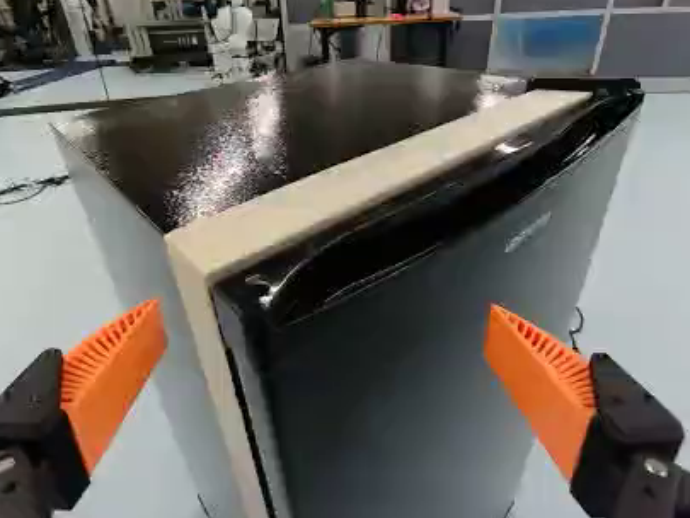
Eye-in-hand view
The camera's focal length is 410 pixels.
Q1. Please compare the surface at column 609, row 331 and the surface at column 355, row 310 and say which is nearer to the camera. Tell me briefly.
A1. Should be the surface at column 355, row 310.

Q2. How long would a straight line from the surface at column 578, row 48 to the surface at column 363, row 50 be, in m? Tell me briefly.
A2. Looks like 1.81 meters.

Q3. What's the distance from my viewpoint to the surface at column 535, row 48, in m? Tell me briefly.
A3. Estimated at 3.34 meters.

